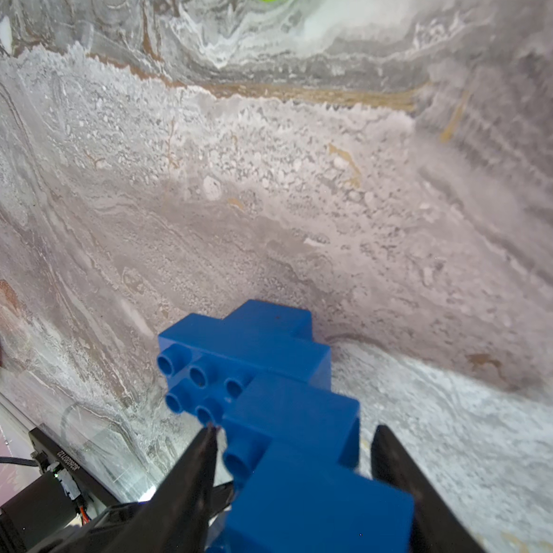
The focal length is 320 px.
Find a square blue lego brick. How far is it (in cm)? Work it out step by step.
Location: (306, 507)
Edges: (237, 497), (411, 497)
Size in pixels = 411 − 237 = 174 px
Actual size ≈ 3.6 cm
Depth = focal length × actual size ÷ size in pixels = 320 × 3.6 ÷ 174 = 6.6 cm
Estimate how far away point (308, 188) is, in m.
0.116
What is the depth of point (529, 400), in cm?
9.8
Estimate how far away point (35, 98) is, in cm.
19.6
